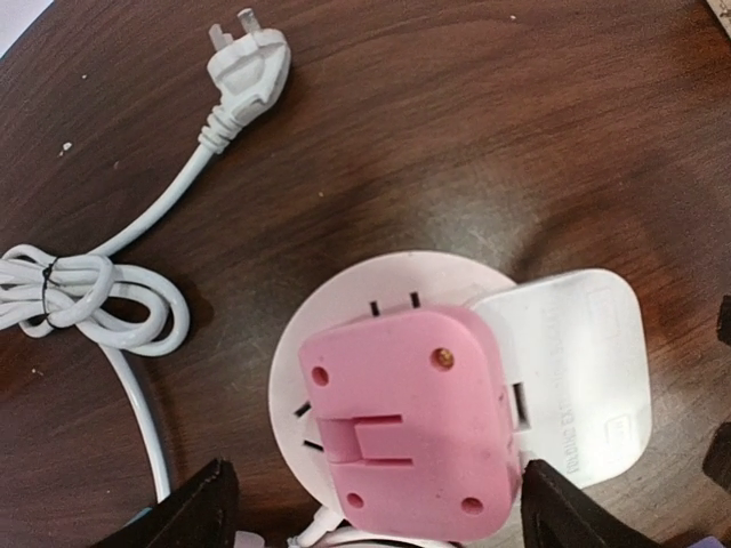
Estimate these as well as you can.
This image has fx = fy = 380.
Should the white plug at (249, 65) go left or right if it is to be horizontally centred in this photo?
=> Right
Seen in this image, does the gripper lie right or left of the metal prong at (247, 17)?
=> Right
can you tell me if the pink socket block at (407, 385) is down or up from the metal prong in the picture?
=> Down
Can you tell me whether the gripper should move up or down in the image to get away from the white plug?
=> Down
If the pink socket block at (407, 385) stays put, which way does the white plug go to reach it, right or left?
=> Right
